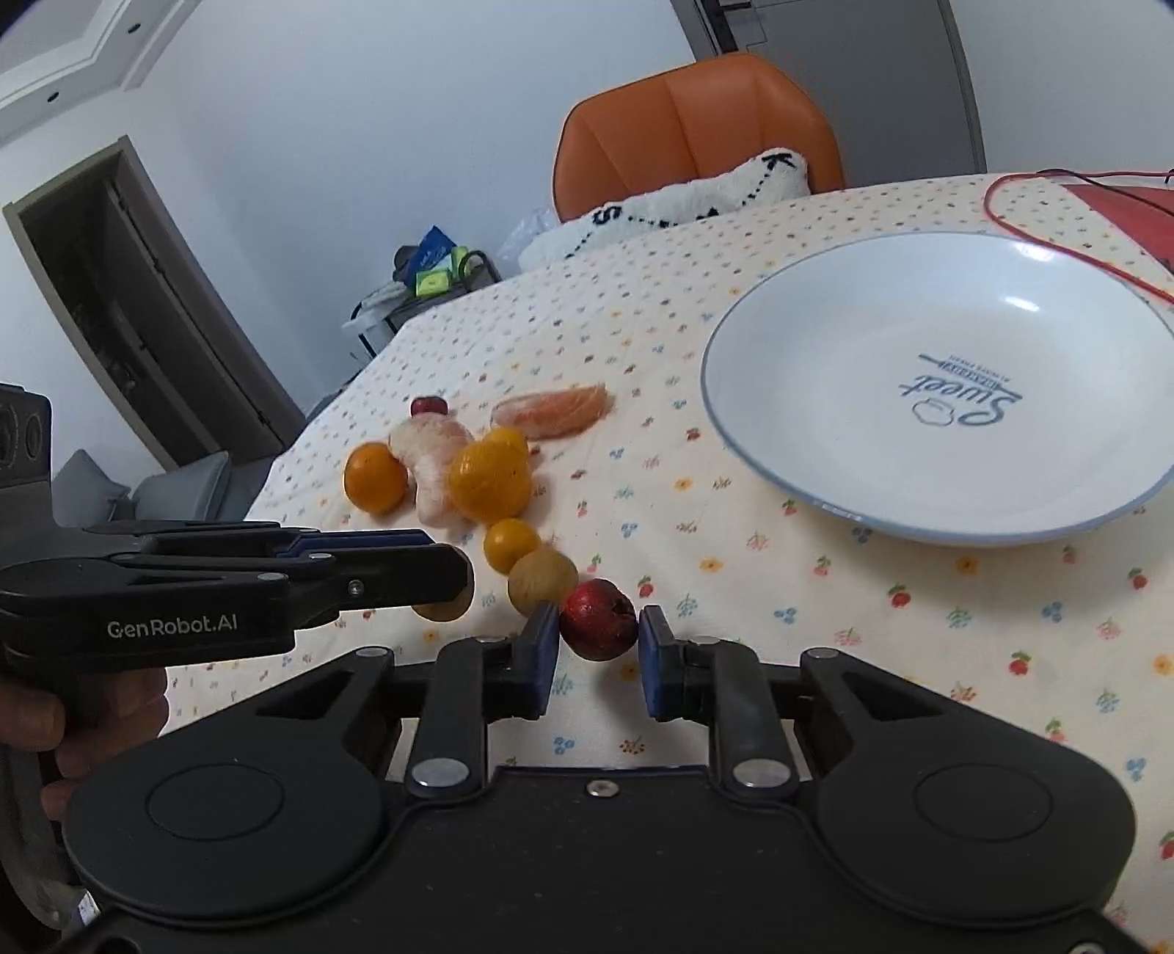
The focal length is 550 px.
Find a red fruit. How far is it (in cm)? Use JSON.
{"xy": [596, 621], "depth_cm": 12.9}
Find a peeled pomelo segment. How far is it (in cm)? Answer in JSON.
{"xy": [544, 415], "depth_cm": 28.8}
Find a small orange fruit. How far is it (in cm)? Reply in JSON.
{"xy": [373, 478], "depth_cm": 29.3}
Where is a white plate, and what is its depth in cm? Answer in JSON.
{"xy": [927, 385], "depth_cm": 20.6}
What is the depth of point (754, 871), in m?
0.042
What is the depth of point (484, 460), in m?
0.243
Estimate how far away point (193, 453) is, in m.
3.064
